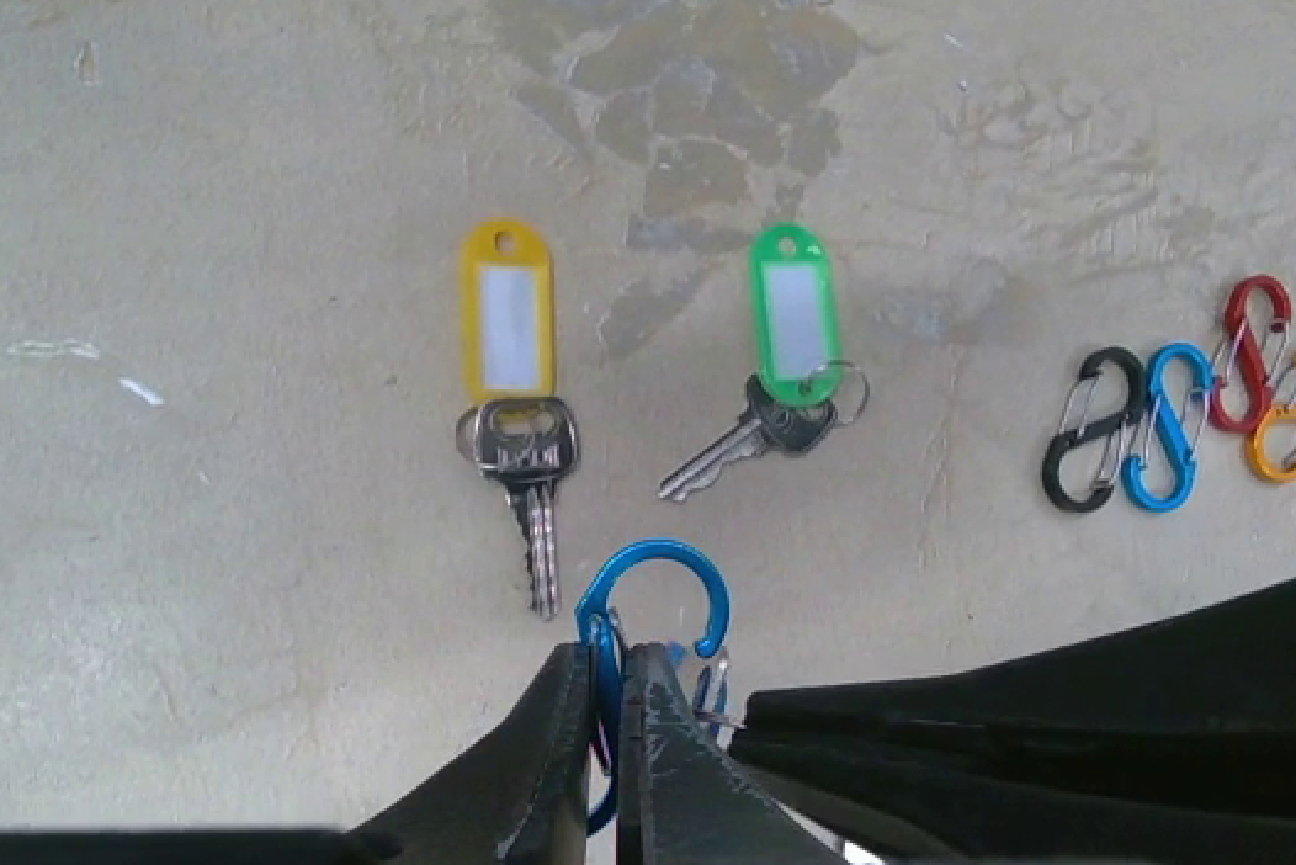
Query: If the yellow-tagged key seen at (508, 277) and the green-tagged key seen at (792, 287) swapped places, on which side of the green-tagged key seen at (792, 287) would the yellow-tagged key seen at (508, 277) then be in the image, left or right?
Result: right
Query: If the yellow-tagged key seen at (508, 277)'s image x-coordinate (increasing rightward) were mistakenly reported using the green-tagged key seen at (792, 287)'s, would the value be too small or too large?
Result: too large
